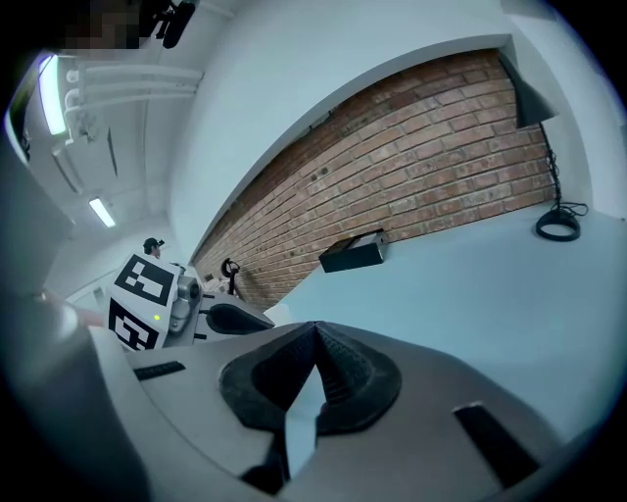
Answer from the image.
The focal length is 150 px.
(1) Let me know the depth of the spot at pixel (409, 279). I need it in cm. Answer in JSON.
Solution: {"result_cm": 34.3}
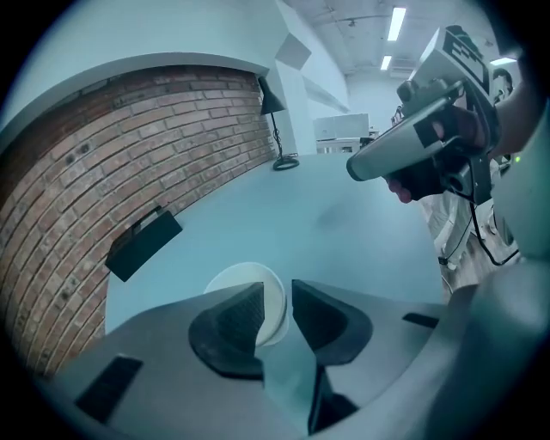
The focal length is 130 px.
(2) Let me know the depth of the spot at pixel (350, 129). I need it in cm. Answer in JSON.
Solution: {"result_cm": 110.8}
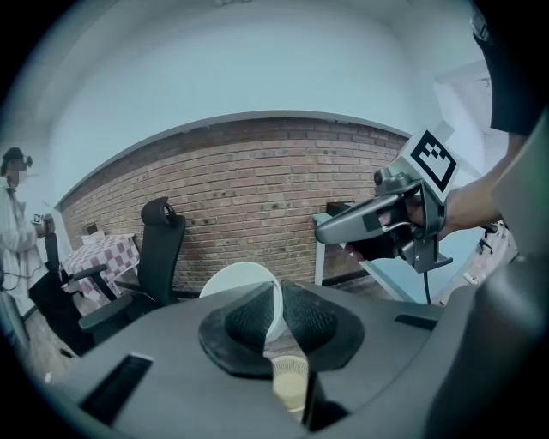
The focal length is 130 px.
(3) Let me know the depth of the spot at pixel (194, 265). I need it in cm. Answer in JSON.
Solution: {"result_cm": 97.3}
